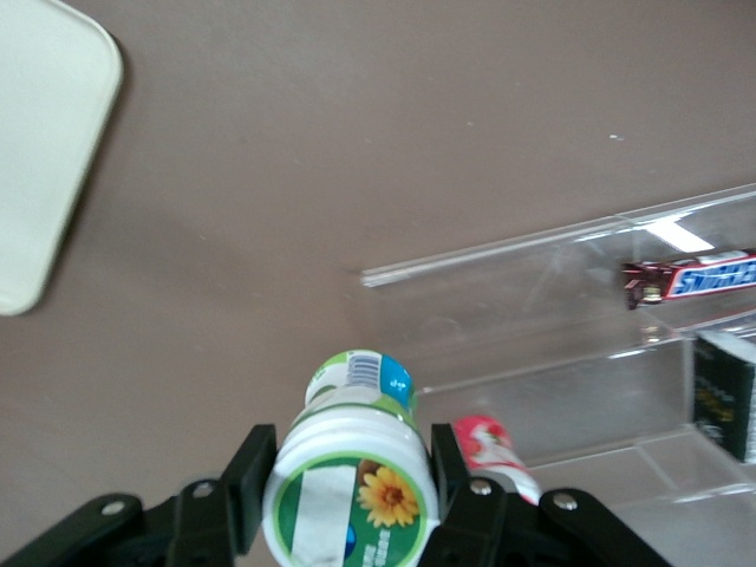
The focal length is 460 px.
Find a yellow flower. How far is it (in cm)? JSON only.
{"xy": [390, 501], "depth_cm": 13.2}
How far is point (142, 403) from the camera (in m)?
0.435
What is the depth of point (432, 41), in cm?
36.4
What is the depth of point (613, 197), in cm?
39.5
